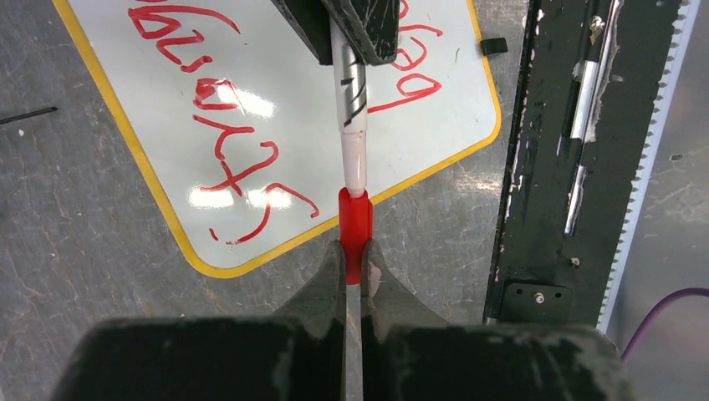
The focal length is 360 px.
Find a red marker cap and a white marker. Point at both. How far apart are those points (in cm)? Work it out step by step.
Red marker cap: pixel (355, 206), depth ≈ 12.9 cm
White marker: pixel (350, 83), depth ≈ 11.0 cm
Gap in the image plane ≈ 3.8 cm
Depth gap = 12.9 - 11.0 = 1.9 cm
Straight-line distance = √(gap in the image plane² + depth gap²) = √(3.8² + 1.9²) = 4.2 cm
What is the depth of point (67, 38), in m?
0.380
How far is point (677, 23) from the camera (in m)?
0.306
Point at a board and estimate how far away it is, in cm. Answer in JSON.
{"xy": [215, 85], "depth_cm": 20.4}
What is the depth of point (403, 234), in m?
0.397
